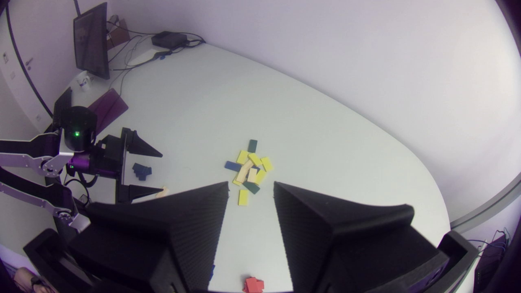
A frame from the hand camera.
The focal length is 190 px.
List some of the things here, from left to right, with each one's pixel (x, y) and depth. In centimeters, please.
1. purple folder: [110, 106]; 62.5 cm
2. blue block: [138, 168]; 44.3 cm
3. black power adapter: [170, 40]; 86.0 cm
4. blue block: [233, 166]; 49.5 cm
5. yellow block: [242, 158]; 51.1 cm
6. yellow block: [243, 198]; 44.4 cm
7. dark green block: [252, 187]; 46.2 cm
8. dark green block: [252, 146]; 53.5 cm
9. yellow block: [268, 167]; 49.8 cm

